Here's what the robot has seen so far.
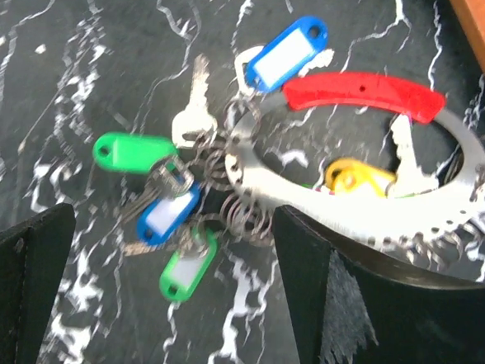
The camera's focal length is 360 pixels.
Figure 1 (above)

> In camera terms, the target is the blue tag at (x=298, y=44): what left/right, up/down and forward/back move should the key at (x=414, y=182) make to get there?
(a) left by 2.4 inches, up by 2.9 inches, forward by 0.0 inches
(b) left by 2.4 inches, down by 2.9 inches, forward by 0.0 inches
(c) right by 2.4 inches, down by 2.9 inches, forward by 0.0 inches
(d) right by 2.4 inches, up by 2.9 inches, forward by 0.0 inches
a
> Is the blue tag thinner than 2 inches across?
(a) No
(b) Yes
b
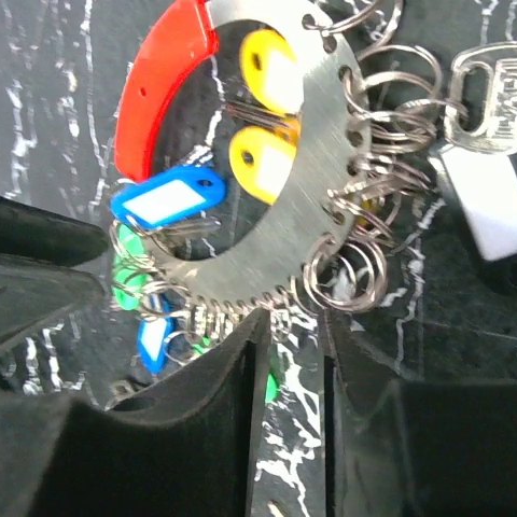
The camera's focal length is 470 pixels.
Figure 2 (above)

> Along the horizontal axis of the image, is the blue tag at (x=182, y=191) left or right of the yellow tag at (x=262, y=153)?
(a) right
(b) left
b
